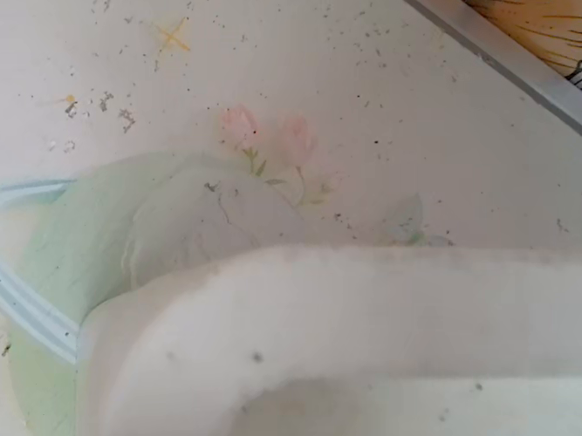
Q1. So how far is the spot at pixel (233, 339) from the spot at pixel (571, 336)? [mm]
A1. 44

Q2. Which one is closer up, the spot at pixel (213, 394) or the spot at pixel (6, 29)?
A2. spot at pixel (213, 394)

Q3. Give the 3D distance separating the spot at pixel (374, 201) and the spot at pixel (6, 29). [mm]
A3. 247

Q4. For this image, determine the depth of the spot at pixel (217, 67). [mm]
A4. 362

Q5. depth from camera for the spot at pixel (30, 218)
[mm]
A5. 312

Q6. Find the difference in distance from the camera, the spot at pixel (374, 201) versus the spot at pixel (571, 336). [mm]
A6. 294

